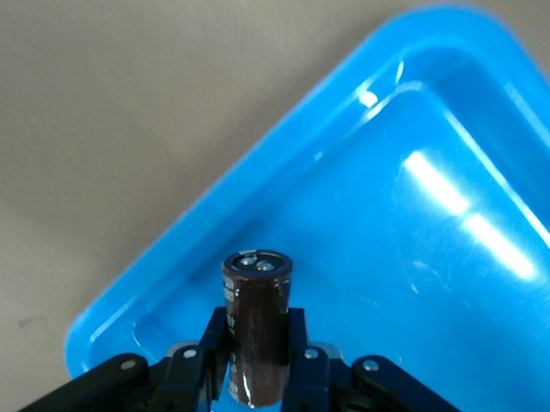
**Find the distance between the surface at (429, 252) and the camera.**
About 17.6 centimetres.

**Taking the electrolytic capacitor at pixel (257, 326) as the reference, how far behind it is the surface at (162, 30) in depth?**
About 3.2 centimetres.

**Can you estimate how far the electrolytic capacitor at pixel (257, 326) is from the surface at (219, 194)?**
About 5.6 centimetres.

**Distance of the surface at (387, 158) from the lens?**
About 16.7 centimetres.

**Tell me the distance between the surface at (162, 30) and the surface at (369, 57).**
About 10.2 centimetres.

